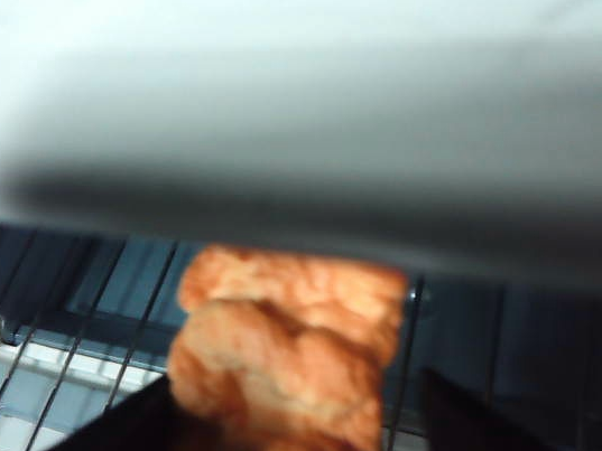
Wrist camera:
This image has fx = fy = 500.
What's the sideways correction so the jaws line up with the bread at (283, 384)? 0.4 centimeters left
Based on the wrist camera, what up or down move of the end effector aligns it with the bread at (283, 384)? 1.4 centimeters up
